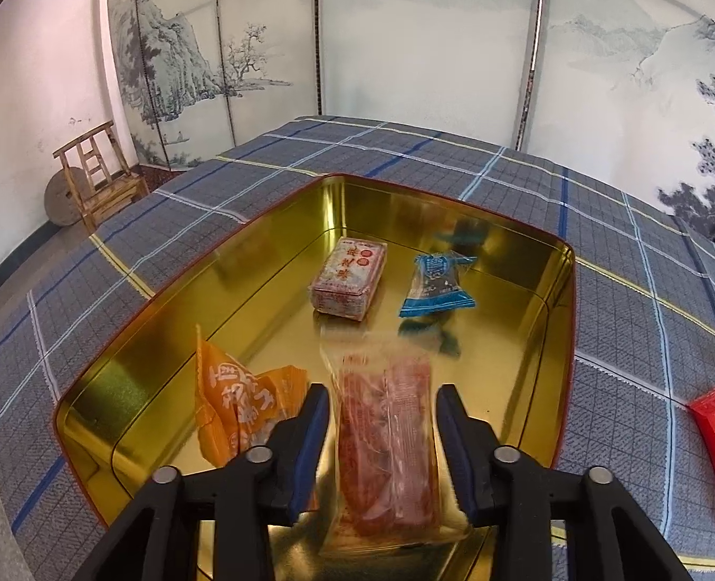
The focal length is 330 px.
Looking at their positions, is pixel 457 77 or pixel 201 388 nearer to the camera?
pixel 201 388

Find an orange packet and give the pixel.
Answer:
(236,404)

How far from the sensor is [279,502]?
6.2 cm

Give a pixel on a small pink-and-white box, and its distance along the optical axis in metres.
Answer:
(350, 280), 0.178 metres

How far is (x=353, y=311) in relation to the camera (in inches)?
7.16

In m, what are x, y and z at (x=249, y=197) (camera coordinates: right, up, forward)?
(-0.111, 0.096, 0.312)

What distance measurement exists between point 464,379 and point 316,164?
308 millimetres

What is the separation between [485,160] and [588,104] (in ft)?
1.030

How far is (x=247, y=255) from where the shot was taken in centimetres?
18.7

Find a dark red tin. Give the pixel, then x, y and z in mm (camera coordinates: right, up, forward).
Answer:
(131, 389), at (-117, -48, 132)

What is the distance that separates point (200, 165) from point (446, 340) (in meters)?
0.428

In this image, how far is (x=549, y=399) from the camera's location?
0.111 m

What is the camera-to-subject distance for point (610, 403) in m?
0.136

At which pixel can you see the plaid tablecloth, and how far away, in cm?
(616, 278), 21.6 cm

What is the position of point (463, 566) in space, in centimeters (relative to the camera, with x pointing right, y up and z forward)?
(4.1, -11.0, 9.0)

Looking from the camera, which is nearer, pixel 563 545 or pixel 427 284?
pixel 563 545

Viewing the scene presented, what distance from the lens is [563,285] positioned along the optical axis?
6.14 inches

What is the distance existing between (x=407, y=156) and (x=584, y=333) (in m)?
0.304

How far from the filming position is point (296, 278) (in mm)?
219

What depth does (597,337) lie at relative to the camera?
0.173m

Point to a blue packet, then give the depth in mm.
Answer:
[434, 286], 181 mm
